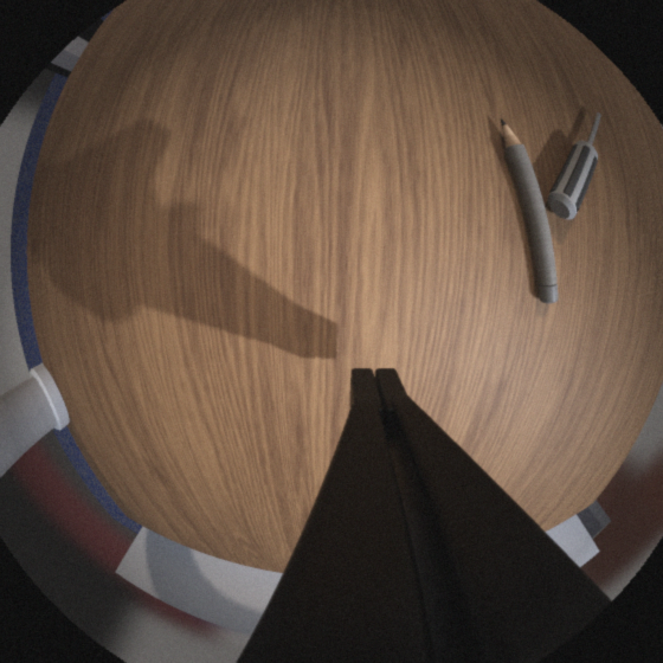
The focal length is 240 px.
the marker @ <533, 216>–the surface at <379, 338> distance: 10.6 cm
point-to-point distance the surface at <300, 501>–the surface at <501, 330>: 18.1 cm
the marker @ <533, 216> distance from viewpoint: 8.3 cm
